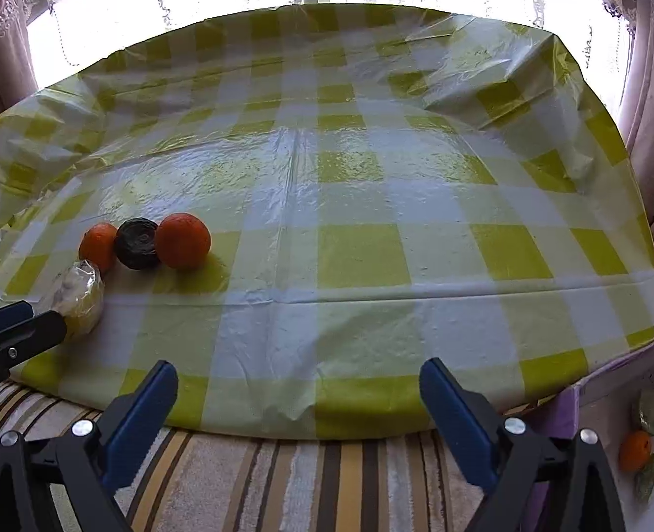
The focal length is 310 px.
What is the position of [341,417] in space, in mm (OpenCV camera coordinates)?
(8, 71, 131)

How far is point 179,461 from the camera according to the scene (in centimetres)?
11.0

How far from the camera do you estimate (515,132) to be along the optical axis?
0.952 ft

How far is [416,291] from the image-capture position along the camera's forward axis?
175 mm

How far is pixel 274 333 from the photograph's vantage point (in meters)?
0.16

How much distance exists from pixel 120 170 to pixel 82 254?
208 mm

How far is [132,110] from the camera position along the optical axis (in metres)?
0.44

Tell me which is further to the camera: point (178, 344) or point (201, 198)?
point (201, 198)

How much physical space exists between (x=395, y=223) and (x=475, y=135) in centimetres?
21.2

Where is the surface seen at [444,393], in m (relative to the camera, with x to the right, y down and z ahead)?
(0.039, 0.040, 0.088)

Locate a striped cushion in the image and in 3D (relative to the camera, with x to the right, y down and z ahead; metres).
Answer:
(300,498), at (-0.009, 0.098, 0.102)

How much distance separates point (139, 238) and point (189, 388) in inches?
4.53

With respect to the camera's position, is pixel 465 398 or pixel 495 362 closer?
pixel 465 398

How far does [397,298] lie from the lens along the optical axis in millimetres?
173

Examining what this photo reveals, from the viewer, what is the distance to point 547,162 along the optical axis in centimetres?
26.7

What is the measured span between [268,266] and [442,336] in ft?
0.37

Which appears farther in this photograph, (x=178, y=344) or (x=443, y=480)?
(x=178, y=344)

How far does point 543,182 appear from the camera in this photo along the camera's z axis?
0.26 metres
